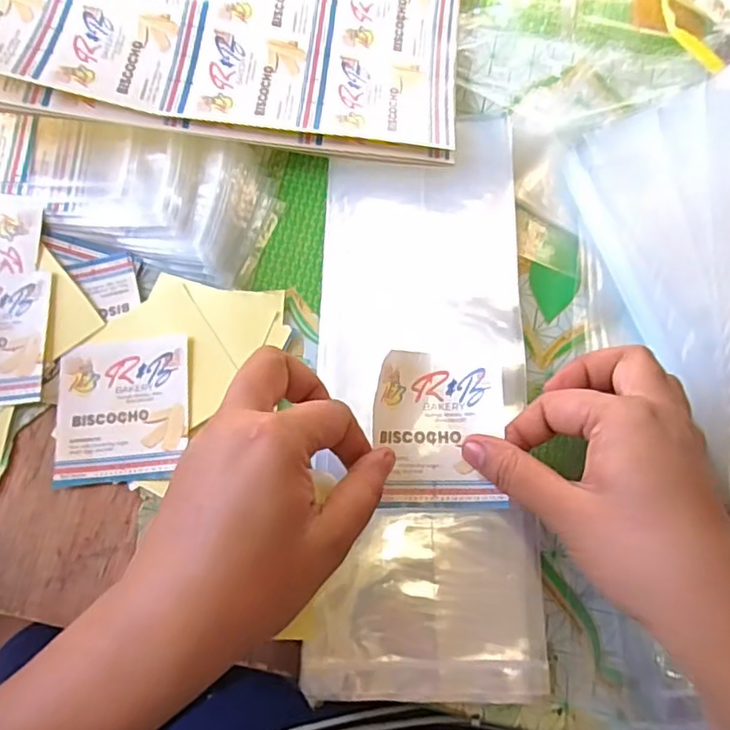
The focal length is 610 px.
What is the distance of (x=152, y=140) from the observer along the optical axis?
344mm

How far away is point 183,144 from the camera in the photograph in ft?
1.132

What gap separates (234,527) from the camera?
8.26 inches

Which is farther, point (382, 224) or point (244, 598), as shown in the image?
point (382, 224)

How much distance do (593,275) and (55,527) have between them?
1.033 ft

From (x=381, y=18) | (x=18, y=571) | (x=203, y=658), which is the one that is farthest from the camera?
(x=381, y=18)

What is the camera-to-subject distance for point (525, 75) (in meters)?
0.381

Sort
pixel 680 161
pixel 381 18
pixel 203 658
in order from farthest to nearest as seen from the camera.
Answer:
pixel 381 18 → pixel 680 161 → pixel 203 658

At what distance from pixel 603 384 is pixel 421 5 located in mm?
258

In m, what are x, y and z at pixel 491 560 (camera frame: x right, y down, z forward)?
(0.061, 0.094, 0.294)

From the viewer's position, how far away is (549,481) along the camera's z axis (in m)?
0.247

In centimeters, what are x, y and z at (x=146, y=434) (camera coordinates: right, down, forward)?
(-11.3, 3.6, 31.4)

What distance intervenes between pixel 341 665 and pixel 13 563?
0.549ft

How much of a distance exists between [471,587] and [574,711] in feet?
0.241

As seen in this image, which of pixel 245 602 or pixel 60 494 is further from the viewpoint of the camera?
pixel 60 494

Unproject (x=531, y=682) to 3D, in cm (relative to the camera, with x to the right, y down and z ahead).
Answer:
(7.5, 14.3, 27.3)

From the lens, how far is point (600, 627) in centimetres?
29.7

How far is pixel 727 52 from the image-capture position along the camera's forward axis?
0.363 m

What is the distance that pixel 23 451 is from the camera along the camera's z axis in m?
0.314

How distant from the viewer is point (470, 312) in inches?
12.40

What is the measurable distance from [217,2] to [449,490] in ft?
0.992

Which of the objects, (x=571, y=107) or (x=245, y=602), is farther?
(x=571, y=107)

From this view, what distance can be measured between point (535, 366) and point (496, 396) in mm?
61
